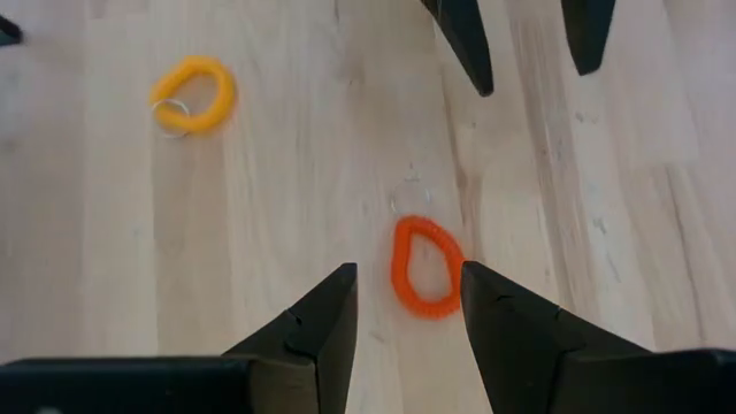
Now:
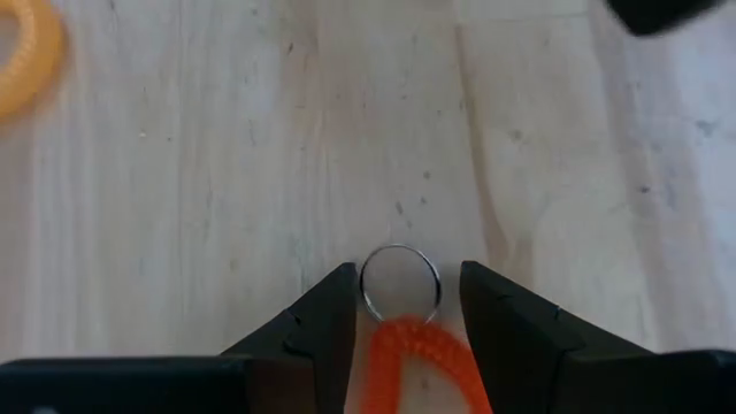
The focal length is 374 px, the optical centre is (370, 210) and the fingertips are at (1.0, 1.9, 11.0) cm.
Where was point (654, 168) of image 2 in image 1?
[550, 139]
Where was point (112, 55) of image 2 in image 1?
[257, 94]
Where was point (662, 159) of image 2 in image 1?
[555, 134]
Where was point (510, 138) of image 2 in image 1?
[469, 127]
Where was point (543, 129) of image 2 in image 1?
[488, 121]
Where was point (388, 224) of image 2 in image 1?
[406, 173]
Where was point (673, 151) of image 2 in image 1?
[561, 129]
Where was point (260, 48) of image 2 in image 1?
[335, 85]
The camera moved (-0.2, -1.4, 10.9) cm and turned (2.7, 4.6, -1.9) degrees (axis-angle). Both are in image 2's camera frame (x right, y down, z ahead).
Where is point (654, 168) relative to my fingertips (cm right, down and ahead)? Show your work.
In image 1: (550, 139)
Lens distortion: small
Without the rotation = (550, 139) rotated by (-2.7, -4.6, 1.9) degrees = (515, 164)
Parallax in x = 515 − 654 = -139 px
Pixels from centre = 515 − 370 = 145 px
Depth = (focal length × move right − pixels from centre × move ahead) / parallax = (374 × (-0.2) − 145 × 10.9) / (-139) = (-74.8 − 1580.5) / (-139) = -1655.3 / (-139) = 11.9 cm
Right of the camera ≈ 9.2 cm
Down from the camera ≈ -1.4 cm
From the fingertips = (right, down, depth) − fingertips = (9.2, -1.4, 11.9) − (1.0, 1.9, 11.0) = (8.2, -3.3, 0.9) cm
Between the fingers? no
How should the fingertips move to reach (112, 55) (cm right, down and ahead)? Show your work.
In image 1: (257, 94)
Lens distortion: small
Without the rotation = (257, 94) rotated by (-2.7, -4.6, 1.9) degrees = (229, 106)
Parallax in x = 229 − 112 = 117 px
Pixels from centre = 229 − 370 = -141 px
Depth = (focal length × move right − pixels from centre × move ahead) / parallax = (374 × (-0.2) − (-141) × 10.9) / 117 = (-74.8 − (-1536.9)) / 117 = 1462.1 / 117 = 12.5 cm
Right of the camera ≈ -8.8 cm
Down from the camera ≈ -5.3 cm
From the fingertips = (right, down, depth) − fingertips = (-8.8, -5.3, 12.5) − (1.0, 1.9, 11.0) = (-9.8, -7.2, 1.5) cm
Between the fingers? no
